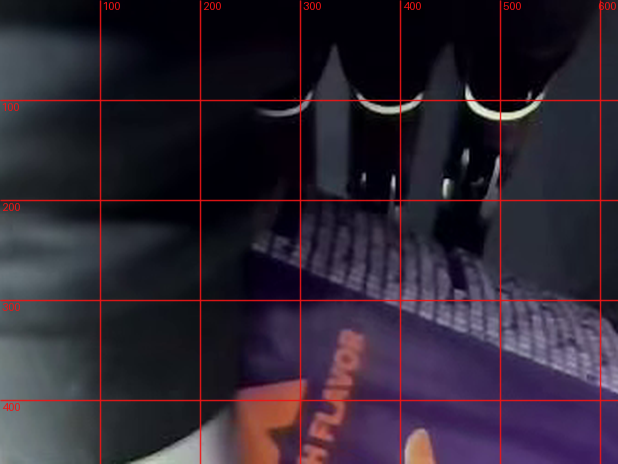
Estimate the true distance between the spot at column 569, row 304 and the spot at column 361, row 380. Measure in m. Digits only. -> 0.050
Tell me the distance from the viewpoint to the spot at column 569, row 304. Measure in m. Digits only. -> 0.107
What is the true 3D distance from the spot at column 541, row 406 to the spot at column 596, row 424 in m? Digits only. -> 0.011
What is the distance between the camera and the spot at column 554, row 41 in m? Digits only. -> 0.089
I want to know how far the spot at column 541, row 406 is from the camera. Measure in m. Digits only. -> 0.086
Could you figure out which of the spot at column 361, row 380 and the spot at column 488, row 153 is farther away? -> spot at column 488, row 153
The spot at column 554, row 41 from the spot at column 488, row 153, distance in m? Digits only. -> 0.034
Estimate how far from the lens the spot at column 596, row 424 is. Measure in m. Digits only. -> 0.088
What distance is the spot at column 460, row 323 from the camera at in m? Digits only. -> 0.088
